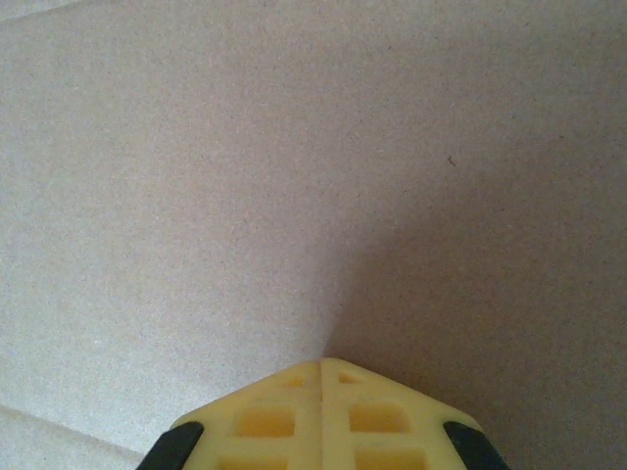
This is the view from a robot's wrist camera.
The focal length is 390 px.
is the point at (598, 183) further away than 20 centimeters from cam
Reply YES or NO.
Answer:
NO
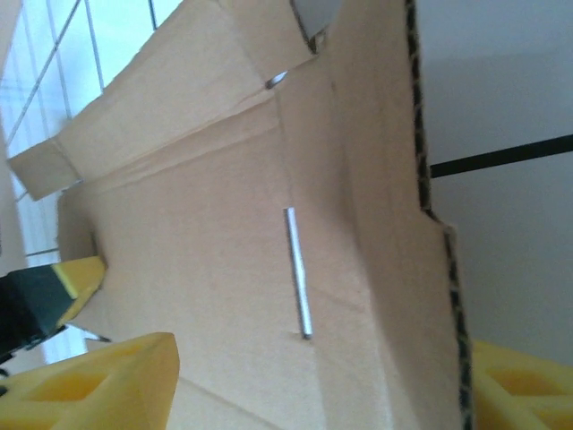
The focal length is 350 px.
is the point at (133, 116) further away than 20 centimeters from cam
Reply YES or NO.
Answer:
YES
